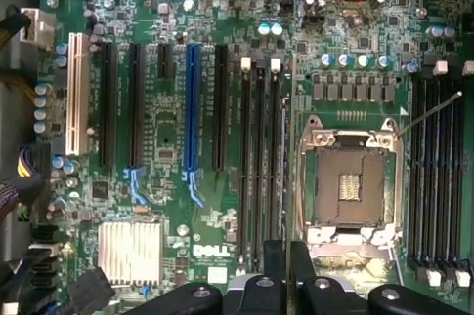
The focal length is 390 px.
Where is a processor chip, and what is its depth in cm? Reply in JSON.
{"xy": [349, 198], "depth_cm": 28.2}
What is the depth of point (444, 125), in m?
0.277
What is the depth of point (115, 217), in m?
0.283
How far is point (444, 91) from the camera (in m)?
0.278
